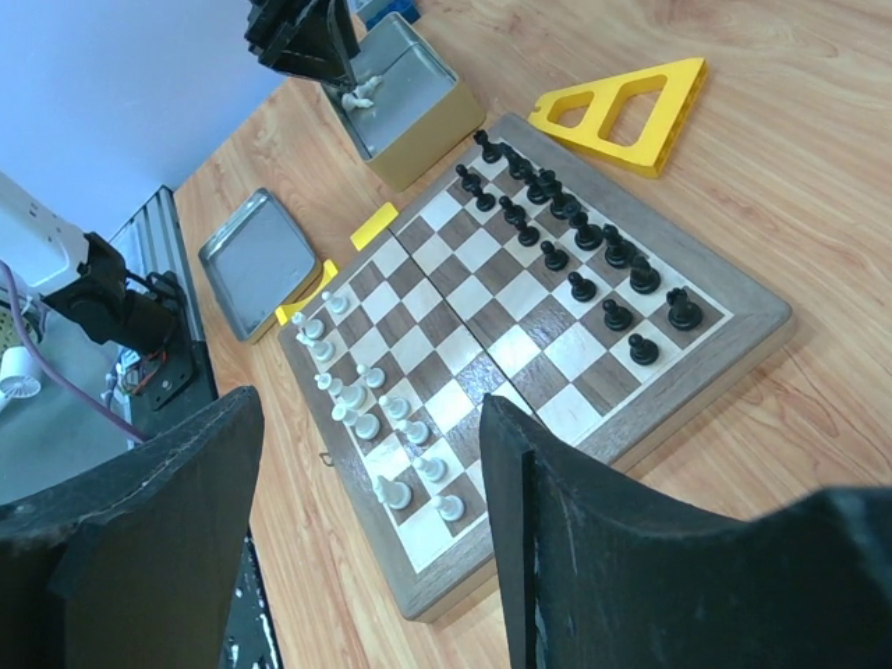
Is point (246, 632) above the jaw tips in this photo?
no

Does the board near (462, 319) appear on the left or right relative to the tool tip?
right

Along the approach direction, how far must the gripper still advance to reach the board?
roughly 8.1 in

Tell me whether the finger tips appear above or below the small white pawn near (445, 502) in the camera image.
above

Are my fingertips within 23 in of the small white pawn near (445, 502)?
yes

